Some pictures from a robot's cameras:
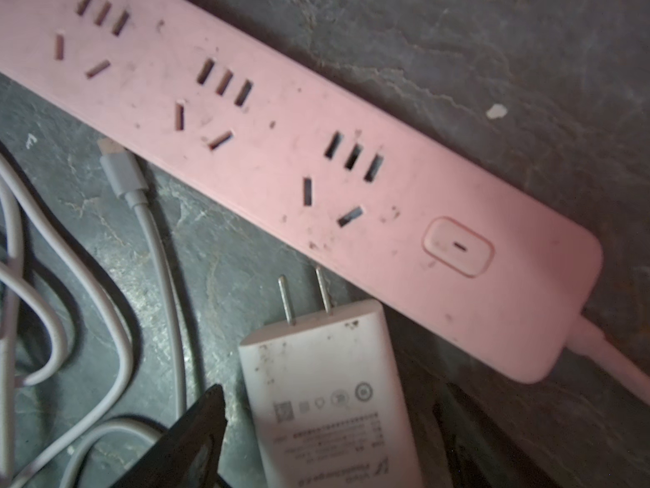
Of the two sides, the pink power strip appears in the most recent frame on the right.
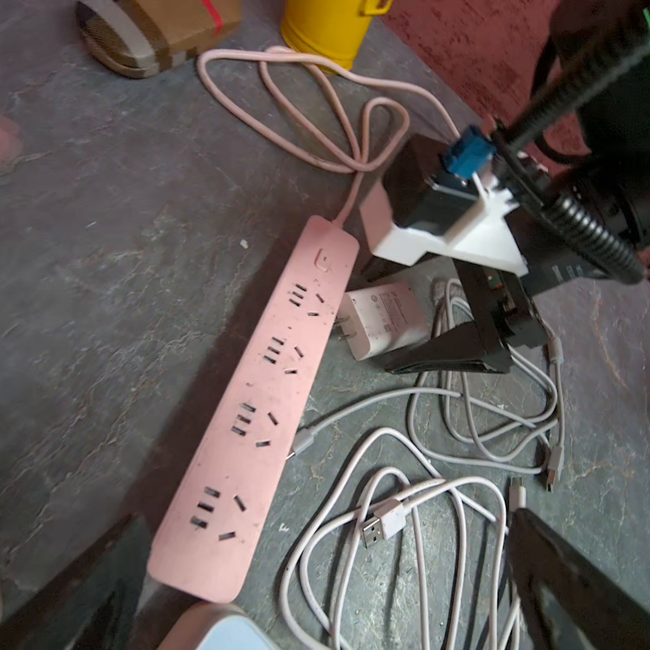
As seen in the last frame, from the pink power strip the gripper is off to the right.
